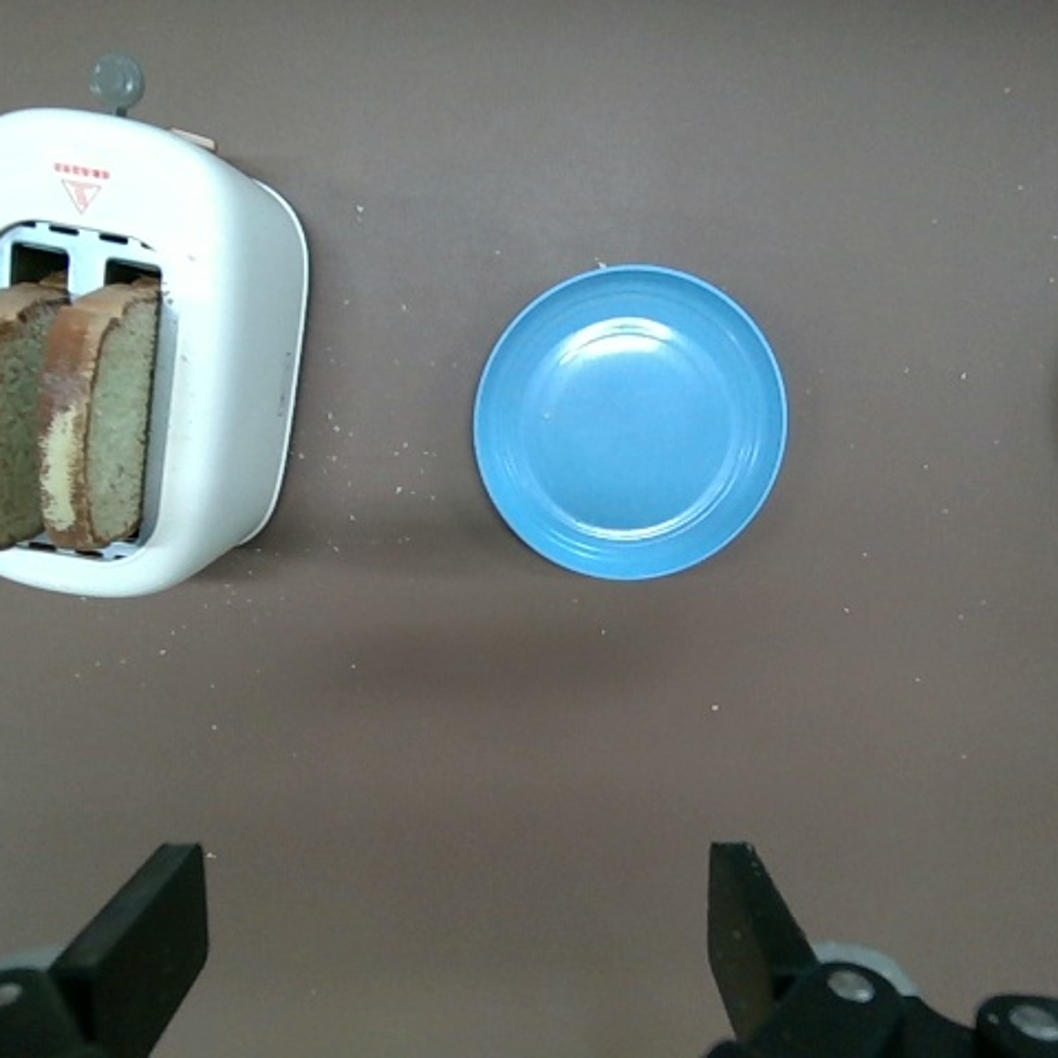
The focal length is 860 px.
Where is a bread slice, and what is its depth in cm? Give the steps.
Position in the image: (98, 369)
Edges: (82, 549), (106, 288)
Span in the image = √((106 - 82)² + (549 - 288)²) = 262 px
True span ≈ 10.7 cm
Depth = focal length × true span / span in the image = 860 × 10.7 / 262 = 35.1 cm
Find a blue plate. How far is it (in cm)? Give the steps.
Position in the image: (631, 395)
Edges: (474, 423), (785, 423)
Span in the image = 785 - 474 = 311 px
True span ≈ 19.8 cm
Depth = focal length × true span / span in the image = 860 × 19.8 / 311 = 54.8 cm
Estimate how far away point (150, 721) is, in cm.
59.8
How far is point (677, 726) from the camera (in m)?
0.61
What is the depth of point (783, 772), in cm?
62.1
